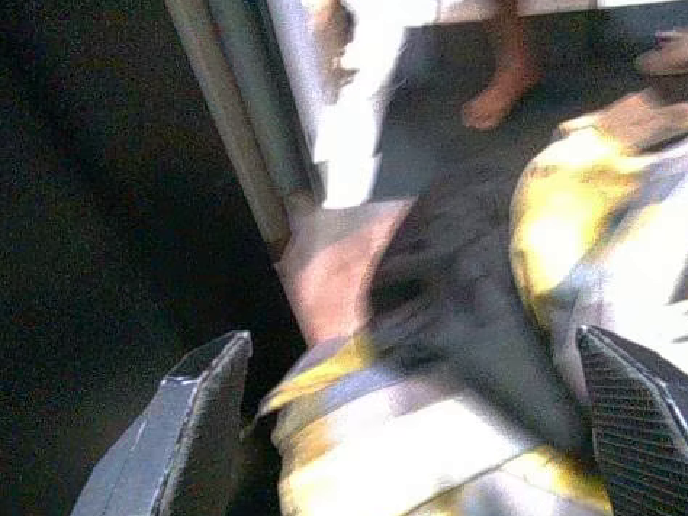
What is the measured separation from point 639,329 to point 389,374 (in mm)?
107

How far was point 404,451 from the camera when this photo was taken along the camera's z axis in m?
0.246

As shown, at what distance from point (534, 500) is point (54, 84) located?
227 mm

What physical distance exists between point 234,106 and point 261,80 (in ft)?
0.391

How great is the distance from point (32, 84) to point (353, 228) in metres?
1.000

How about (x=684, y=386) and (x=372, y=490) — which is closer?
(x=684, y=386)

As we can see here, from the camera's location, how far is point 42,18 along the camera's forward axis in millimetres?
185

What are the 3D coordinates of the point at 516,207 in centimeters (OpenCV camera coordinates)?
(8.7, -2.5, 30.3)

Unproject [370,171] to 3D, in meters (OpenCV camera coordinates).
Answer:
(0.058, -0.184, 1.285)

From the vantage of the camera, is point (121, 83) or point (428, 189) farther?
point (428, 189)

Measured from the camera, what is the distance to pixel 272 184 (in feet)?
3.500

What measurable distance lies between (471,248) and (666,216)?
3.57 inches

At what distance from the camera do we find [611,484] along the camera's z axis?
0.099 m

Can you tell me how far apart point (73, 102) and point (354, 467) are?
177mm

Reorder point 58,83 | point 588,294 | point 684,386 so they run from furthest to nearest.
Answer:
1. point 588,294
2. point 58,83
3. point 684,386

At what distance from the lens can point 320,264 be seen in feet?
3.661

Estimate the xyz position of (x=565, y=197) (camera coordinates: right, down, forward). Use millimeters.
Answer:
(108, -29, 292)

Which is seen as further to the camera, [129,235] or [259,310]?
[259,310]

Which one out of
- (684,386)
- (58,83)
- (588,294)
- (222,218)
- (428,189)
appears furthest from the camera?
(428,189)

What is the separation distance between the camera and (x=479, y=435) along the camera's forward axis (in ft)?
0.798

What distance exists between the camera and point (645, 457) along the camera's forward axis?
0.086 meters

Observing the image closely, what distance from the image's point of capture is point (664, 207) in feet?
0.845

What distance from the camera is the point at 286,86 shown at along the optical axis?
1065 mm
